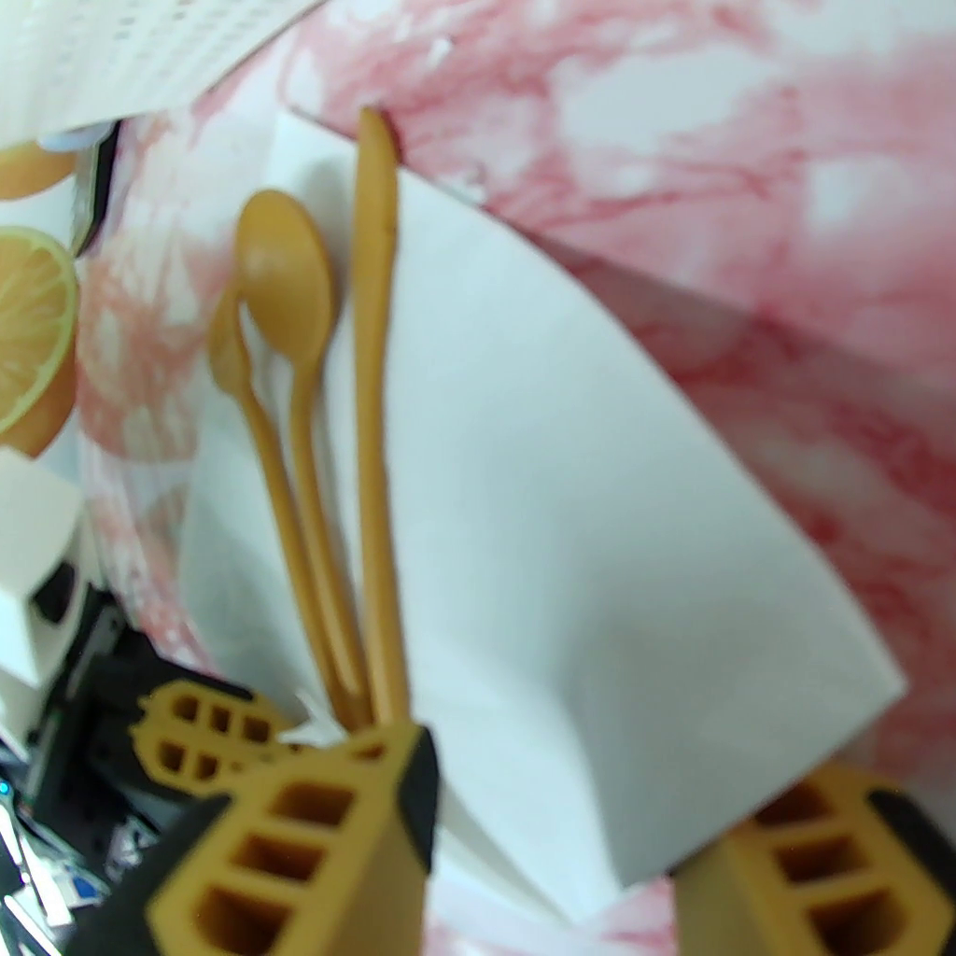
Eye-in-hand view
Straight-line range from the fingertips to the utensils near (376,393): 8.0 centimetres.
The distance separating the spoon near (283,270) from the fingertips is 11.6 centimetres.
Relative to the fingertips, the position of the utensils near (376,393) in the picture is higher.
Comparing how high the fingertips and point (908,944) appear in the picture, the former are higher.
